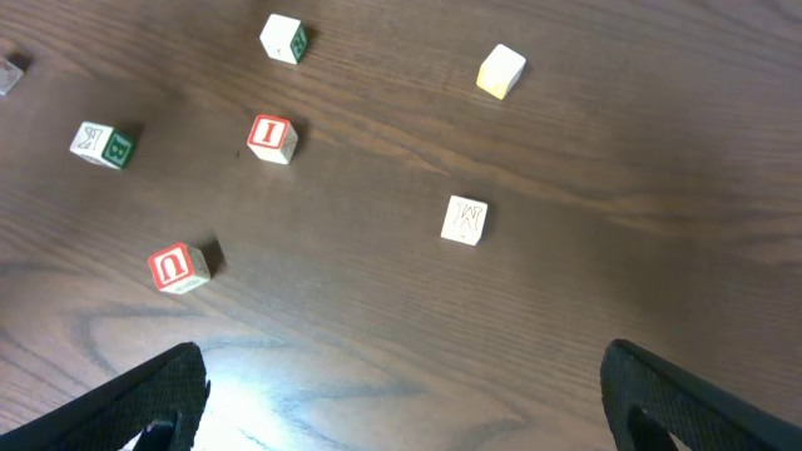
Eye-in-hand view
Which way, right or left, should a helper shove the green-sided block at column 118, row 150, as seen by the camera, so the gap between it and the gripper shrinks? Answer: right
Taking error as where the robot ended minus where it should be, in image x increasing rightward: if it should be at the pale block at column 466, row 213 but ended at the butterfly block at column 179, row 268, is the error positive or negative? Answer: negative
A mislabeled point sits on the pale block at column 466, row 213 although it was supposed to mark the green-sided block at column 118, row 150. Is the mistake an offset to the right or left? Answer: right
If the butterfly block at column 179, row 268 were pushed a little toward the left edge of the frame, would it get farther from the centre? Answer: yes
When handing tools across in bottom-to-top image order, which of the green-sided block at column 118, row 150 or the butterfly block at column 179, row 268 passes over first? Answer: the butterfly block
